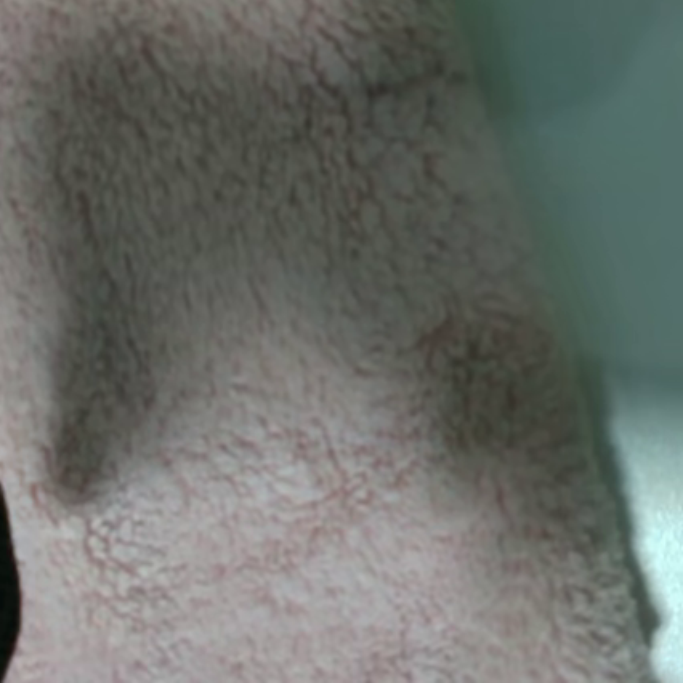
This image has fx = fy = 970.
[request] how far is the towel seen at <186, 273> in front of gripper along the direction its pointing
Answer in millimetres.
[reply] About 12 millimetres
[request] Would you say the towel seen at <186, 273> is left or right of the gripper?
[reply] Left
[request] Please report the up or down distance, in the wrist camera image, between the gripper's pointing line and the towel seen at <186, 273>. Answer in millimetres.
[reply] Up by 32 millimetres
